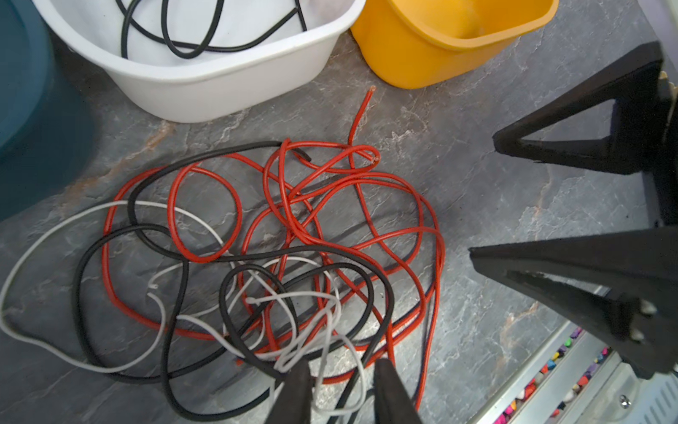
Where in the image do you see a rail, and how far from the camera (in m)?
(544,389), 0.229 m

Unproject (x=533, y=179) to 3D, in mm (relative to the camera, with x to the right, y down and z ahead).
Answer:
(182, -28, 267)

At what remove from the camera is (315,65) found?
18.9cm

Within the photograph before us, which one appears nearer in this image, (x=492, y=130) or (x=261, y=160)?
(x=261, y=160)

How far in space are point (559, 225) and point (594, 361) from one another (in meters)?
0.114

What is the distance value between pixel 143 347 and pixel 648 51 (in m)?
0.294

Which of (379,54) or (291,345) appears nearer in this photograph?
(291,345)

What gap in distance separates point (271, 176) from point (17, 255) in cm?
13.7

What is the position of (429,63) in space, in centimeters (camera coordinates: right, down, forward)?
(6.3, -9.6, 20.0)

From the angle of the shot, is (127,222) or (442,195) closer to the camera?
(127,222)

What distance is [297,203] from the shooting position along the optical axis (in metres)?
0.198

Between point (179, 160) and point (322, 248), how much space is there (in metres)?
0.105

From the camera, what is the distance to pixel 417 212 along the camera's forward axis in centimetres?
22.4

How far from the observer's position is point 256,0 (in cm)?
21.5

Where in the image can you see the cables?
(277, 252)

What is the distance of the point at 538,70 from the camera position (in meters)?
0.301

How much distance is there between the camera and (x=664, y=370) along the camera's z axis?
0.364ft

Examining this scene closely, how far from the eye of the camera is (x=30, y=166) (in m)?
0.122

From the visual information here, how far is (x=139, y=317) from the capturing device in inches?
6.12
